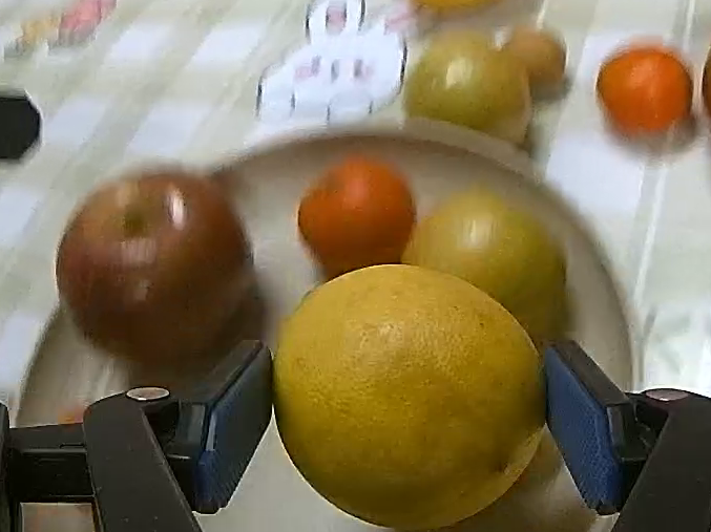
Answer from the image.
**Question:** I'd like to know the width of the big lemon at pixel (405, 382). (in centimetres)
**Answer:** Roughly 5 centimetres.

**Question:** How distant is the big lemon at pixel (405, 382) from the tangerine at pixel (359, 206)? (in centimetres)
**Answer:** Roughly 13 centimetres.

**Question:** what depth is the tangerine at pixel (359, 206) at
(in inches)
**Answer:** Roughly 10 inches.

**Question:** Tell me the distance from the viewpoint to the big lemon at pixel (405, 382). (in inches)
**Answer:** Roughly 5 inches.

